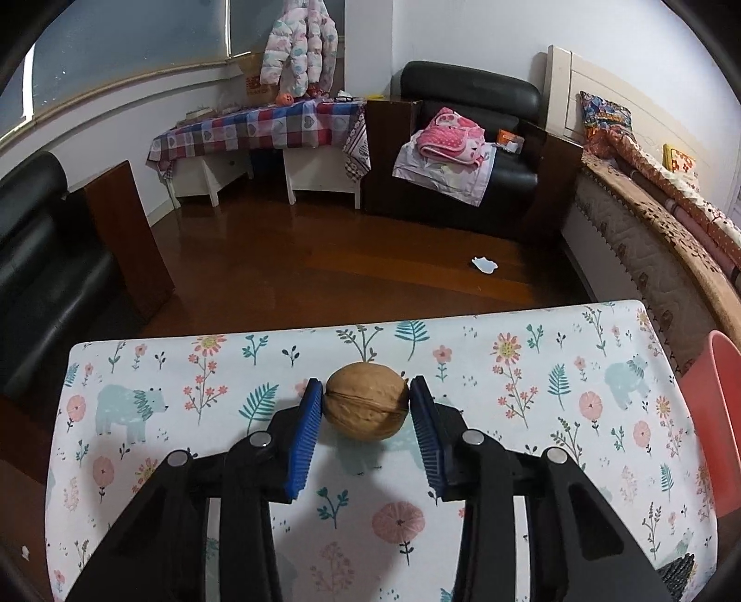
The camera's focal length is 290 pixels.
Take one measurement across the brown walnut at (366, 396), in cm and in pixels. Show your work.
Real span ≈ 3.5 cm
Opposite edges: (366, 361), (366, 441)
Apparent span = 441 - 361 = 80 px
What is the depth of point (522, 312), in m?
0.175
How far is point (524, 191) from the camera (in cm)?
95.9
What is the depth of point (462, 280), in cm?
97.0
